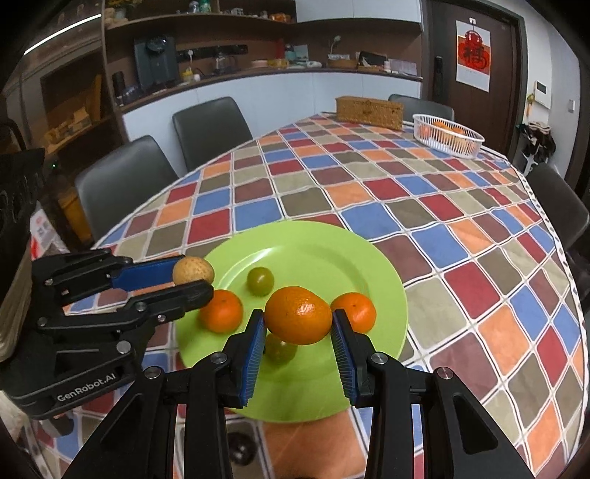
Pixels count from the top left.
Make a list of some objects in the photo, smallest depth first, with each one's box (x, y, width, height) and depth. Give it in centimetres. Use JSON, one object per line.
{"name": "dark round fruit", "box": [264, 333, 34, 31], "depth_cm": 16.2}
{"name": "dark round fruit", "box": [247, 267, 27, 30], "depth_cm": 21.2}
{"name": "green plate", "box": [176, 221, 231, 201], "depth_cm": 24.6}
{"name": "white plastic basket", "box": [413, 114, 72, 45], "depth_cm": 50.3}
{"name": "gray chair", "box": [75, 136, 103, 105], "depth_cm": 56.9}
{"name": "brown wicker box", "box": [336, 96, 67, 34], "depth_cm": 67.2}
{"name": "gray chair", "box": [388, 94, 67, 28], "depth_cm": 84.3}
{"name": "gray chair", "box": [173, 97, 80, 74], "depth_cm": 86.7}

